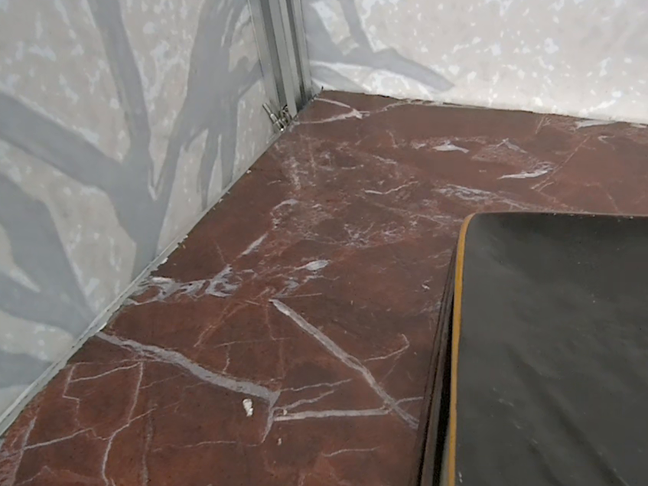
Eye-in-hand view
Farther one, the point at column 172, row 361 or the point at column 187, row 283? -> the point at column 187, row 283
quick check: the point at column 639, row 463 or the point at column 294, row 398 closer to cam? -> the point at column 639, row 463
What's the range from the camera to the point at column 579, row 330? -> 0.175 m
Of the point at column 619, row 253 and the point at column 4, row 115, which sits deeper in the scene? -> the point at column 4, row 115
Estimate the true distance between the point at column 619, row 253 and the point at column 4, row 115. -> 0.304 m
